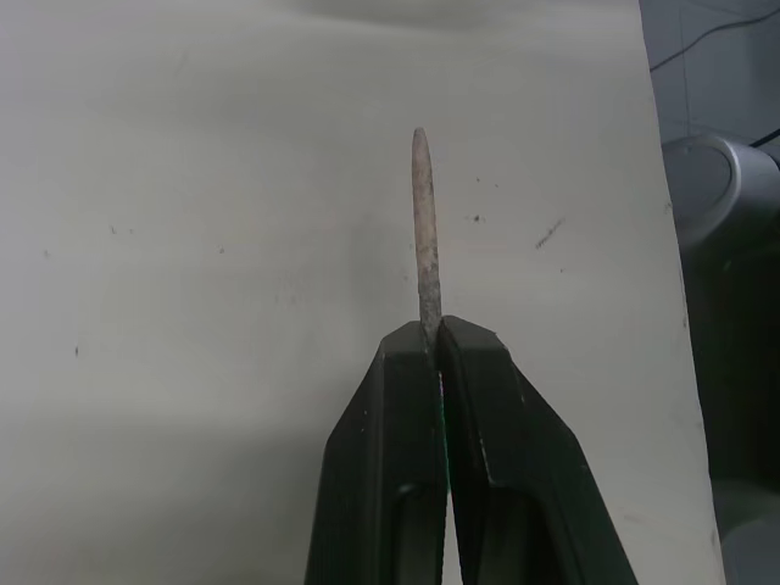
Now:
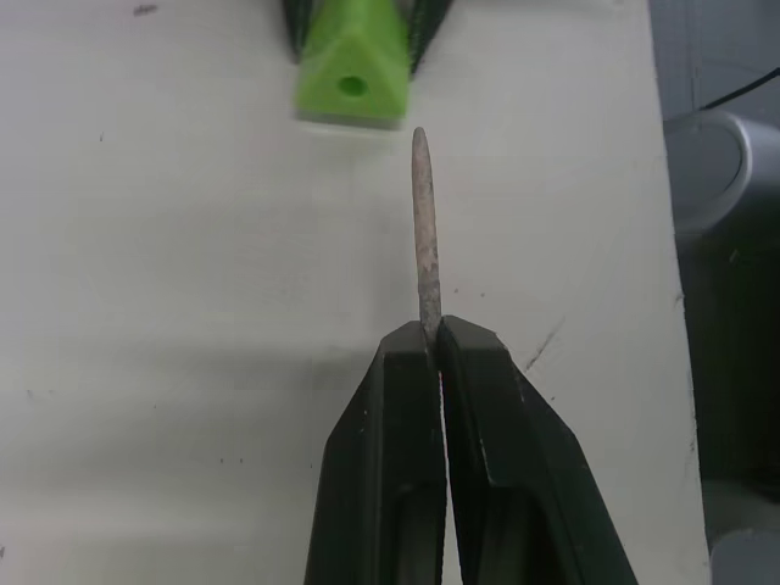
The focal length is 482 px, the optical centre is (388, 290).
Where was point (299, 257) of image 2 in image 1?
[341, 165]
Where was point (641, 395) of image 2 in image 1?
[642, 301]
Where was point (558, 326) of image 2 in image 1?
[566, 239]
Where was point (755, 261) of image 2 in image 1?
[748, 270]
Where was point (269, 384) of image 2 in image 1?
[310, 259]
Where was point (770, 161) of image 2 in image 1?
[760, 179]
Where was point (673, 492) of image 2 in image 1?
[674, 385]
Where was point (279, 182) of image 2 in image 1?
[327, 108]
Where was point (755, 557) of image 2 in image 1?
[763, 549]
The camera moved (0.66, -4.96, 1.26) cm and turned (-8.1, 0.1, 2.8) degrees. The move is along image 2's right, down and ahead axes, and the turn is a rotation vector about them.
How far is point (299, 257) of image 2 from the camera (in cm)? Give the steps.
Same point in image 1: (341, 165)
Lens distortion: small
Corrected for the turn = (341, 165) rotated by (8.1, -0.1, -2.8) degrees = (330, 92)
Shift in y = 92 - 257 = -165 px
Pixels from centre = 92 - 290 = -198 px
Depth = (focal length × move down - pixels from centre × move ahead) / shift = (482 × (-4.96) - (-198) × 1.26) / (-165) = (-2390.72 - (-249.48)) / (-165) = -2141.24 / (-165) = 13.0 cm
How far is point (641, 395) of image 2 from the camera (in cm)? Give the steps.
Same point in image 1: (642, 301)
Lens distortion: small
Corrected for the turn = (642, 301) rotated by (8.1, -0.1, -2.8) degrees = (642, 220)
Shift in y = 220 - 395 = -175 px
Pixels from centre = 220 - 290 = -70 px
Depth = (focal length × move down - pixels from centre × move ahead) / shift = (482 × (-4.96) - (-70) × 1.26) / (-175) = (-2390.72 - (-88.2)) / (-175) = -2302.52 / (-175) = 13.2 cm
